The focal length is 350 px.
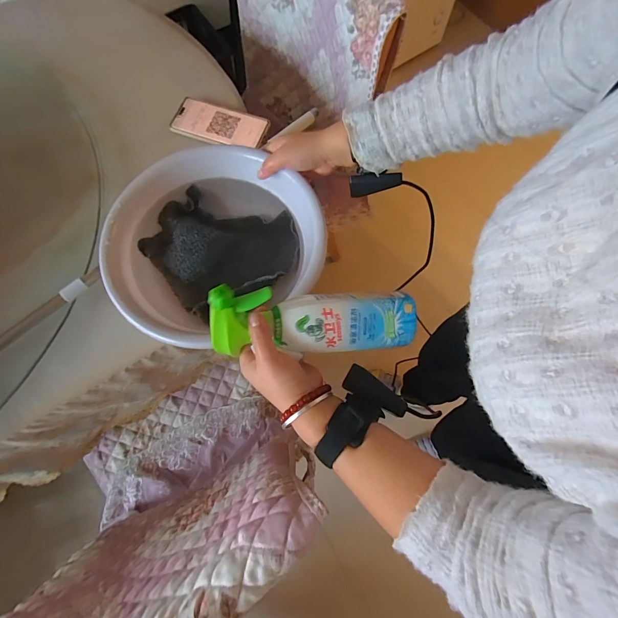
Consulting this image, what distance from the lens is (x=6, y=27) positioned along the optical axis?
27.35 inches

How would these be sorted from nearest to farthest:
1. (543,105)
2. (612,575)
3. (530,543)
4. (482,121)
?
(612,575) → (530,543) → (543,105) → (482,121)

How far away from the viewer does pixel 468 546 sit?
0.241m

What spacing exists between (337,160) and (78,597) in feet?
2.105

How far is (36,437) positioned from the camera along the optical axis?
1.697 ft

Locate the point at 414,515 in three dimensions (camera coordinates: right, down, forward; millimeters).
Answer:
(81, 160, 267)

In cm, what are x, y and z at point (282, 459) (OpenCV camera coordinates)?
(-4.2, 23.7, 54.5)

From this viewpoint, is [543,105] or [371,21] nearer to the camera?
[543,105]

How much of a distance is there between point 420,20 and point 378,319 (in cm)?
205.1

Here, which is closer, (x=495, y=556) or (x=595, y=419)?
(x=595, y=419)

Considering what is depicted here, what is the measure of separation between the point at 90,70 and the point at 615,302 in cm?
87.0

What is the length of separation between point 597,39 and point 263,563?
0.450 metres

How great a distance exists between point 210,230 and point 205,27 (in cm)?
166.5

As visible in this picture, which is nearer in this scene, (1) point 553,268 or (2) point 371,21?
(1) point 553,268

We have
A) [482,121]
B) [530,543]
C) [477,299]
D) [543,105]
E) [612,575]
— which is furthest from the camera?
[482,121]

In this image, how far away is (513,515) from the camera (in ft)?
0.764

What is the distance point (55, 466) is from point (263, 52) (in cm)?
101.6

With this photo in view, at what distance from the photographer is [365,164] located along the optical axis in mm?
436

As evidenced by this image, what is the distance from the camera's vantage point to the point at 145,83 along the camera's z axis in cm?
65.5

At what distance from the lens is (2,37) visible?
68.0 cm

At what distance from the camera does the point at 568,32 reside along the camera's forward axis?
0.238 metres

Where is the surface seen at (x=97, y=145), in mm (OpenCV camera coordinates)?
(-384, -298, 626)

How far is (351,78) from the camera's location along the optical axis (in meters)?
0.648
